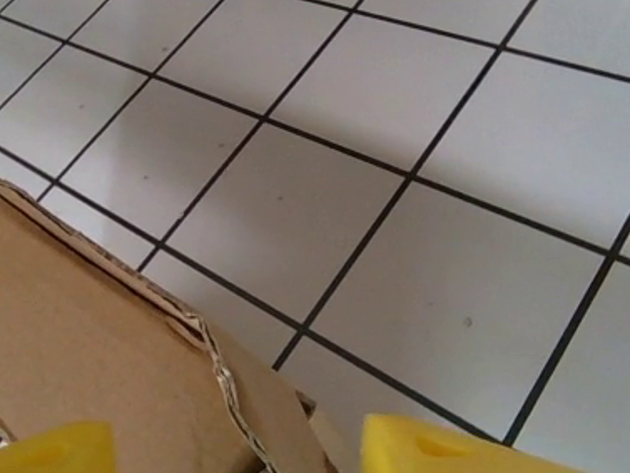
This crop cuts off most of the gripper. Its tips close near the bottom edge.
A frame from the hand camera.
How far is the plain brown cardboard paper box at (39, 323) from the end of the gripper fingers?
94 millimeters.

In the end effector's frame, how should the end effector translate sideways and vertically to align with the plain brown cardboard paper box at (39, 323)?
Left: 50 millimeters / down: 31 millimeters.

